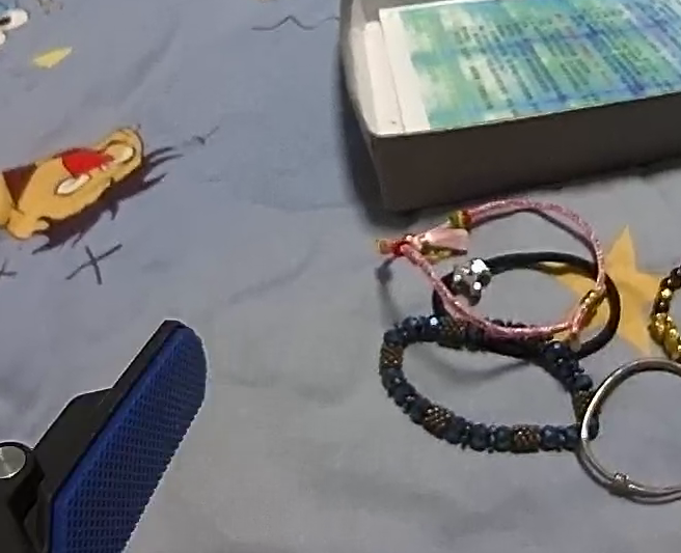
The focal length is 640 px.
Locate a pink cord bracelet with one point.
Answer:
(516, 265)

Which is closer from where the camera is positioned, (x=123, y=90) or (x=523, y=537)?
(x=523, y=537)

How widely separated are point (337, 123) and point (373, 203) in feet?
0.205

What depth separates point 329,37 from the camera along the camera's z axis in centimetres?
36.2

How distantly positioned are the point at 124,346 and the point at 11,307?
0.208ft

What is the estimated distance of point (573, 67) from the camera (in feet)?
0.981

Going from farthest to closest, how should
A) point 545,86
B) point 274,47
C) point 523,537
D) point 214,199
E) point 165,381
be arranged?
point 274,47
point 545,86
point 214,199
point 523,537
point 165,381

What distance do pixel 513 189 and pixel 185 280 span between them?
0.130 m

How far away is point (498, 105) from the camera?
11.31 inches

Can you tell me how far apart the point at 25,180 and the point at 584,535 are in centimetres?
28.5

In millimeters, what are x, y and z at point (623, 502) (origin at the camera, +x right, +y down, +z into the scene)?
(79, 71, 169)

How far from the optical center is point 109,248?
0.817ft

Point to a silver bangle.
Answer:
[653, 431]

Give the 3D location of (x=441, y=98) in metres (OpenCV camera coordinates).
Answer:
(0.049, -0.087, 0.300)

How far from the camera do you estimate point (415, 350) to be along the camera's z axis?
210 millimetres

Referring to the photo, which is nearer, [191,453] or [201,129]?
[191,453]

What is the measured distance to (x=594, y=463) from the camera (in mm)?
176

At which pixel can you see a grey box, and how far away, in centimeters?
[630, 138], 22.5 centimeters

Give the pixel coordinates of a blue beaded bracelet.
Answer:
(485, 394)

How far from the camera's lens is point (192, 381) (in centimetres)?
11.3

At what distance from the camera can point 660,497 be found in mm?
166
